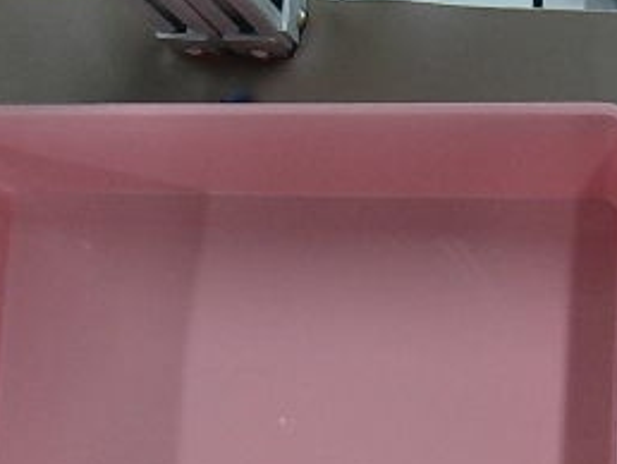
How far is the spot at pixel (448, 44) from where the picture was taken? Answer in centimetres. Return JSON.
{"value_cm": 53.4}

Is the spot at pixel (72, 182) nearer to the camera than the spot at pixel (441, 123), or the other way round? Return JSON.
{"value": "spot at pixel (441, 123)"}

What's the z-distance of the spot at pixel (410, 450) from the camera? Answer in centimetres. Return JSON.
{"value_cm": 49.7}

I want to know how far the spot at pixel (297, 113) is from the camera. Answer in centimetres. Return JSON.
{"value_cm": 44.1}

